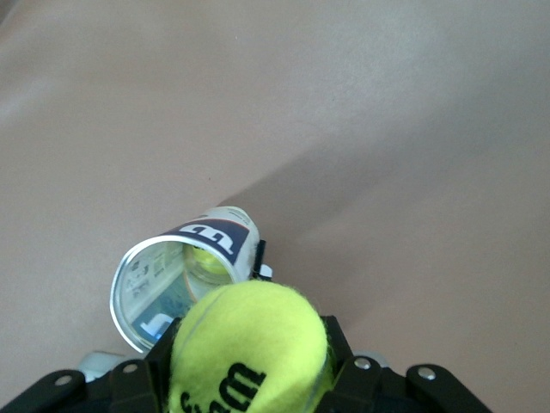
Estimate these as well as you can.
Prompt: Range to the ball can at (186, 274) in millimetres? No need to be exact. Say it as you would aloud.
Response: two hundred ninety-nine millimetres

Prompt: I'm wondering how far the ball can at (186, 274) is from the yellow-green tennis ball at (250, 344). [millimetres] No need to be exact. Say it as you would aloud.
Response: one hundred ninety-nine millimetres

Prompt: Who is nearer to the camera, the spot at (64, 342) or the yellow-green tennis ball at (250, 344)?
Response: the yellow-green tennis ball at (250, 344)

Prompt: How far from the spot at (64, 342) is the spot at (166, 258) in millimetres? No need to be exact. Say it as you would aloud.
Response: two hundred fifty-three millimetres

